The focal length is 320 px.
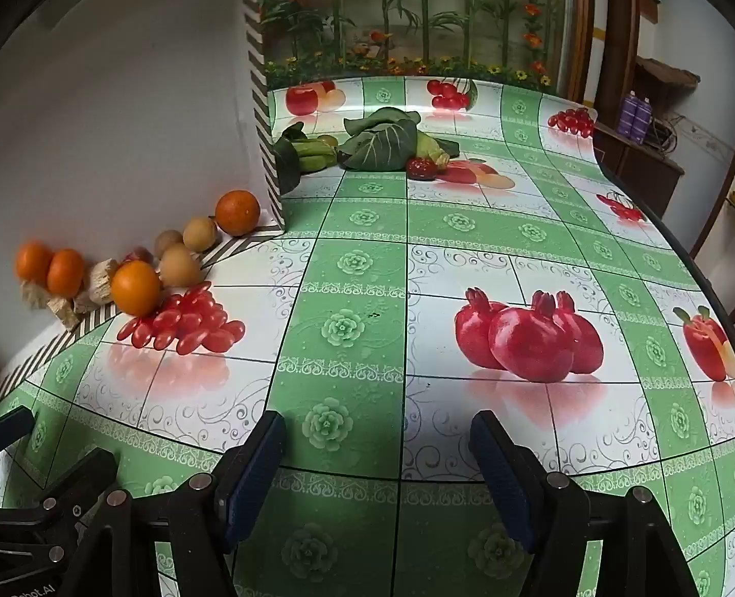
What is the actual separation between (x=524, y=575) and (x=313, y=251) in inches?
7.90

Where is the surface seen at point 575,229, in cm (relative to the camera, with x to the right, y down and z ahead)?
(17.5, -6.5, 22.2)

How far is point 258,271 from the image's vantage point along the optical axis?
18.4 cm

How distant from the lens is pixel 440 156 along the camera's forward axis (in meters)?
0.264

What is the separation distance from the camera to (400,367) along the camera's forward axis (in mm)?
135

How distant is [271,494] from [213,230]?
0.545ft

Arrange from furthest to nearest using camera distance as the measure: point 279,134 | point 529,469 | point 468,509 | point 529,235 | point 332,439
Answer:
point 279,134, point 529,235, point 332,439, point 468,509, point 529,469

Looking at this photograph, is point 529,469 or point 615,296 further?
point 615,296

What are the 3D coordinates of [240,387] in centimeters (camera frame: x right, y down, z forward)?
(-5.7, 3.9, 12.9)

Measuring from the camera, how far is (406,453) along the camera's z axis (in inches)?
4.27

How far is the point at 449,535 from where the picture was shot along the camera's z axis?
85 mm

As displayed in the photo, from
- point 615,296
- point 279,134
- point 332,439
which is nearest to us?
point 332,439

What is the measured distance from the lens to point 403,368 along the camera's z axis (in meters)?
0.135

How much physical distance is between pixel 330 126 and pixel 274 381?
1.264 feet

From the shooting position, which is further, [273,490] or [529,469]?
[273,490]

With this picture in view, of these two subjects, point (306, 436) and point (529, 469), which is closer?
point (529, 469)

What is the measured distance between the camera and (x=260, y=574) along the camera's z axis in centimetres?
7.4

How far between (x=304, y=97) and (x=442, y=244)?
0.360 metres

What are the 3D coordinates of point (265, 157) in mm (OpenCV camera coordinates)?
(-64, -91, 178)

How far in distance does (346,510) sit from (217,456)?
57mm

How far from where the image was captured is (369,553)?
0.082 meters

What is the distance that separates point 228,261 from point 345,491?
6.22 inches

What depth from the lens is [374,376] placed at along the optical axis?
0.435 ft
